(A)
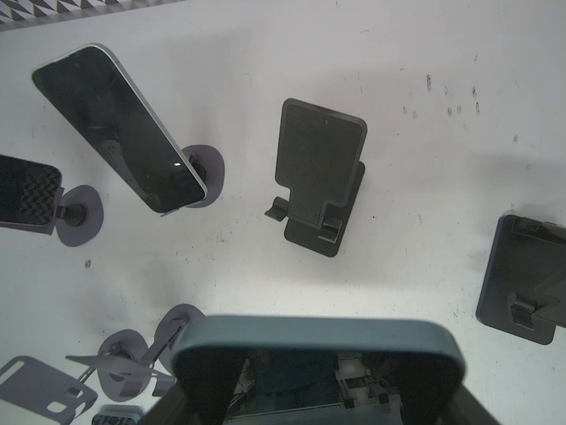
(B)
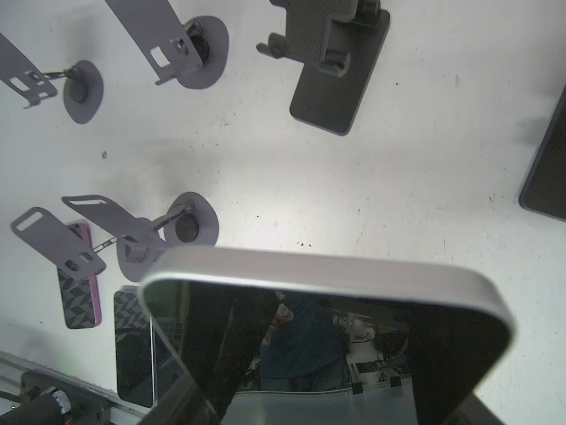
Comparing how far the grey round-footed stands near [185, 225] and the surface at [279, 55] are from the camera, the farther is the grey round-footed stands near [185, 225].
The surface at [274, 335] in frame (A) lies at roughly 6 centimetres from the camera.
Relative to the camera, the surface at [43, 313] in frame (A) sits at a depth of 37 centimetres.
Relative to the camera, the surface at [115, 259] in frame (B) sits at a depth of 36 centimetres.
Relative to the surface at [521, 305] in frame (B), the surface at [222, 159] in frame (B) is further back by 11 centimetres.
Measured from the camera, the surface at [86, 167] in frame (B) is 38 centimetres away.
